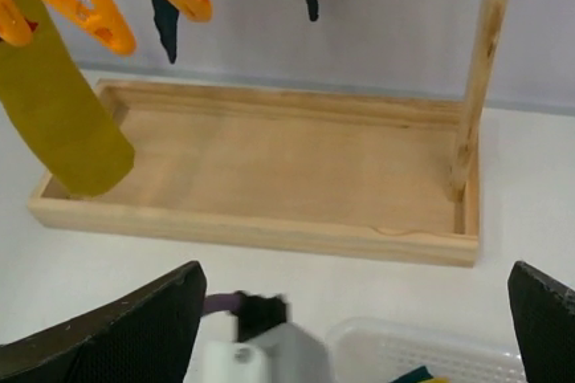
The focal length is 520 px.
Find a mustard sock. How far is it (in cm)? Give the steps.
Pixel: (56, 114)
Edges: (2, 102), (70, 59)
Size in the image = √((70 − 2)² + (102 − 59)²) = 80 px
Physical size ≈ 6.7 cm
Depth = focal length × physical size ÷ size in the image = 520 × 6.7 ÷ 80 = 43.5 cm
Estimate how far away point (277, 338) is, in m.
0.194
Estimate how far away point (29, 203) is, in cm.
65.0
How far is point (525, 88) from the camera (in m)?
0.800
